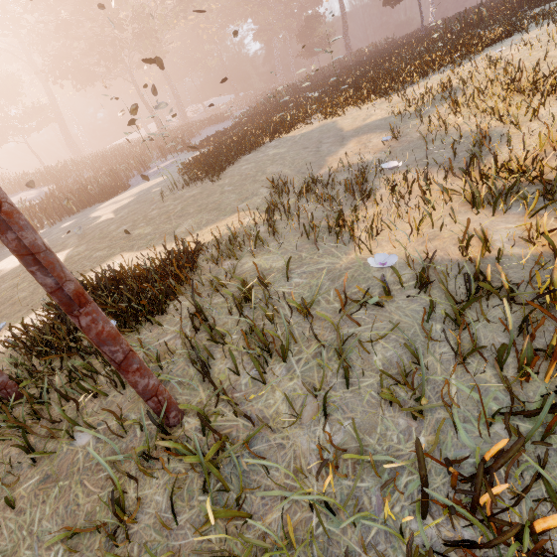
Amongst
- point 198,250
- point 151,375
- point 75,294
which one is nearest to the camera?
point 75,294

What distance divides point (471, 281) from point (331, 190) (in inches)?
171

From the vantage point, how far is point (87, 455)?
2.41m

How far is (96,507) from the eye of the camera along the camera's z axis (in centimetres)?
209

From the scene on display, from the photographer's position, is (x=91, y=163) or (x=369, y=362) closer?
(x=369, y=362)

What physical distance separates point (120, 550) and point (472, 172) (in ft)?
17.8

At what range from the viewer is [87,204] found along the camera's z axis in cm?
1646

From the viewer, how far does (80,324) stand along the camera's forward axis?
186 cm

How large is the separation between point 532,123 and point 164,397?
692cm

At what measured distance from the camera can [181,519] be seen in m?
1.89

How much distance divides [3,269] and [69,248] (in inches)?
135

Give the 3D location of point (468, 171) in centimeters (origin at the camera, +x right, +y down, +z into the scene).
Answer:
(268, -153, 456)

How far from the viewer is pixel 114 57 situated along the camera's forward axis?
120ft

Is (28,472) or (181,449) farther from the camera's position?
(28,472)

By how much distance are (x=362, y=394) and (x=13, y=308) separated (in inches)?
302

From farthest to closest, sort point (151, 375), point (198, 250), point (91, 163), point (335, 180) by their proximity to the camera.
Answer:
1. point (91, 163)
2. point (335, 180)
3. point (198, 250)
4. point (151, 375)

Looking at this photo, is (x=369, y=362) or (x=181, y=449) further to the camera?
(x=369, y=362)

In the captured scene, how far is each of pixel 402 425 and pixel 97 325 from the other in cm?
191

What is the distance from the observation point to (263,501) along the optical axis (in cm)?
184

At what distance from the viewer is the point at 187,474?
6.74 ft

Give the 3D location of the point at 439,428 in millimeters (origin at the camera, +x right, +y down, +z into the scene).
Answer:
(795, 741, 1646)

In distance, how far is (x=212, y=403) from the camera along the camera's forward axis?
2476 mm

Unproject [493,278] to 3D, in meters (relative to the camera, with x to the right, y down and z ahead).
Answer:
(1.85, -0.01, 2.82)
